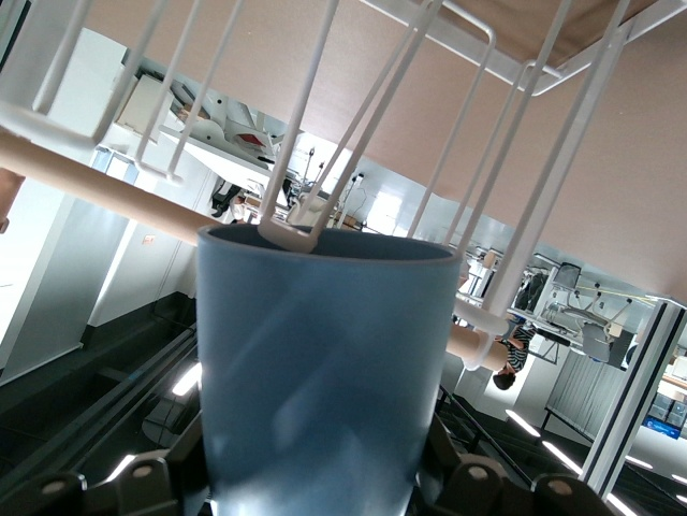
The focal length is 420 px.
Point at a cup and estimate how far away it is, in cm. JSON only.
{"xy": [323, 343], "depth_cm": 10.5}
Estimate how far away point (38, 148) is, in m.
0.160
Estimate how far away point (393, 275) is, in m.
0.103
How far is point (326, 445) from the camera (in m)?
0.112
